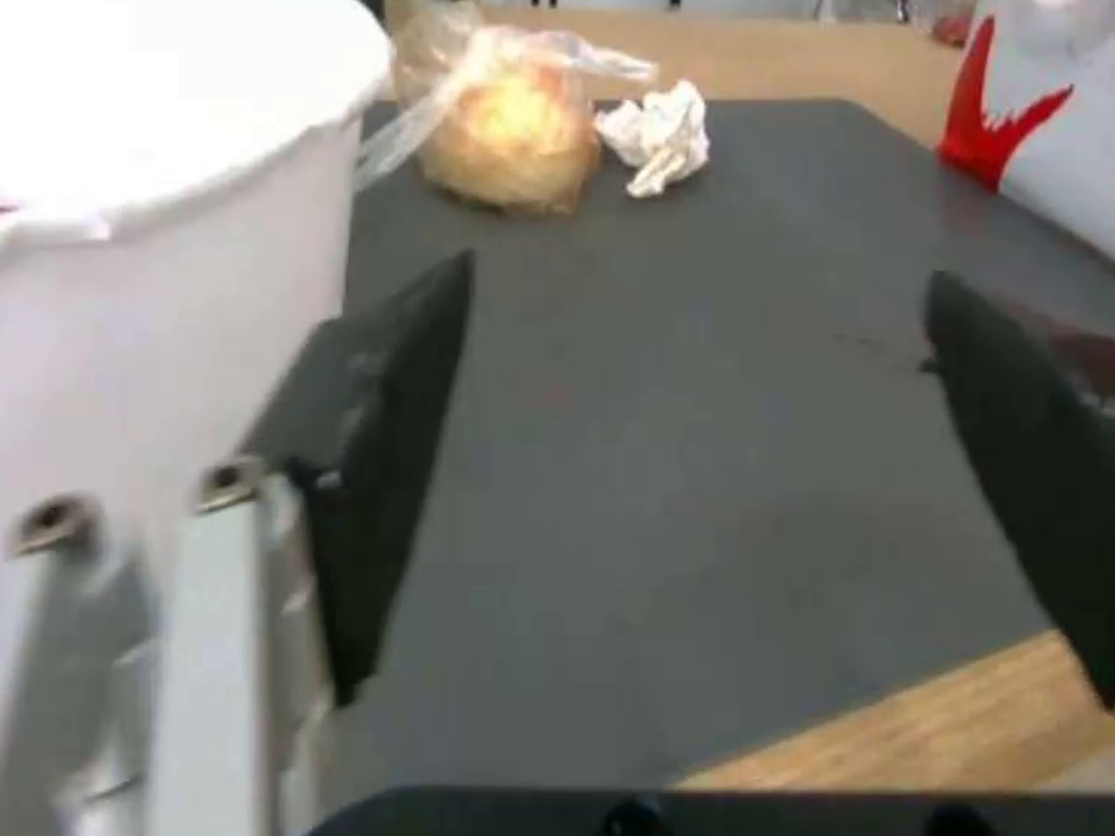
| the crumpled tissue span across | 2.1 inches |
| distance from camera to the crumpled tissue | 16.0 inches |
